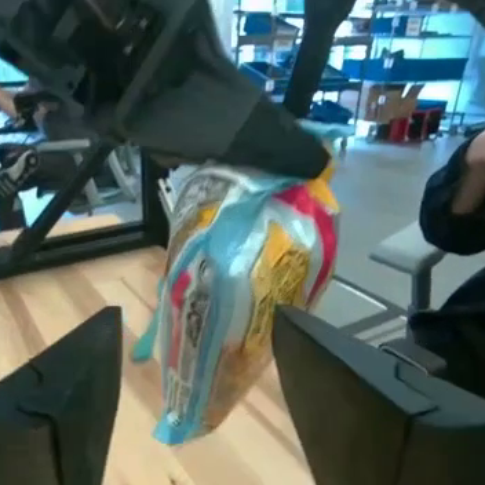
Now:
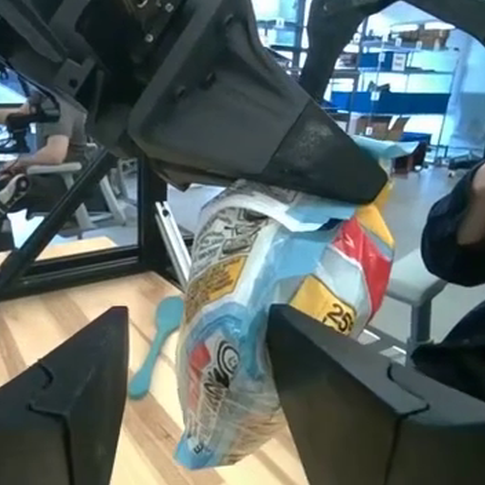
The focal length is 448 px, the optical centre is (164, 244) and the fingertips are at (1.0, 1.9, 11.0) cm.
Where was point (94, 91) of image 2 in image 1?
[88, 91]
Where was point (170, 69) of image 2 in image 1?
[145, 74]
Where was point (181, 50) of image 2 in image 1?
[153, 58]
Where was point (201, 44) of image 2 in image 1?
[170, 53]
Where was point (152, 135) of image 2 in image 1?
[134, 128]
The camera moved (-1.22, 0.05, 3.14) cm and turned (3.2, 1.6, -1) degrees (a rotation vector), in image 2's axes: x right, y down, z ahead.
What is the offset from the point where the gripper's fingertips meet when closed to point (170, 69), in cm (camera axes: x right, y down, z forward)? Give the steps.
Same point in image 1: (145, 74)
Lens distortion: small
Without the rotation = (145, 74) rotated by (-3.2, -1.6, 1) degrees = (136, 101)
Parallax in x = 136 − 170 = -34 px
Pixels from centre = 136 − 164 = -28 px
Depth = (focal length × move right − pixels from centre × move ahead) / parallax = (448 × (-1.22) − (-28) × 3.14) / (-34) = (-546.56 − (-87.92)) / (-34) = -458.64 / (-34) = 13.5 cm
Right of the camera = (x − centre x) × depth / focal length = (170 − 164) × 13.5 / 448 = 0.2 cm
Down from the camera = (y − centre y) × depth / focal length = (69 − 244) × 13.5 / 448 = -5.3 cm
From the fingertips = (right, down, depth) − fingertips = (0.2, -5.3, 13.5) − (1.0, 1.9, 11.0) = (-0.8, -7.2, 2.5) cm
Between the fingers? no
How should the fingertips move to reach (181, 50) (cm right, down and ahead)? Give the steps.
Same point in image 1: (153, 58)
Lens distortion: small
Without the rotation = (153, 58) rotated by (-3.2, -1.6, 1) degrees = (144, 86)
Parallax in x = 144 − 181 = -37 px
Pixels from centre = 144 − 164 = -20 px
Depth = (focal length × move right − pixels from centre × move ahead) / parallax = (448 × (-1.22) − (-20) × 3.14) / (-37) = (-546.56 − (-62.8)) / (-37) = -483.76 / (-37) = 13.1 cm
Right of the camera = (x − centre x) × depth / focal length = (181 − 164) × 13.1 / 448 = 0.5 cm
Down from the camera = (y − centre y) × depth / focal length = (50 − 244) × 13.1 / 448 = -5.7 cm
From the fingertips = (right, down, depth) − fingertips = (0.5, -5.7, 13.1) − (1.0, 1.9, 11.0) = (-0.5, -7.6, 2.1) cm
Between the fingers? no
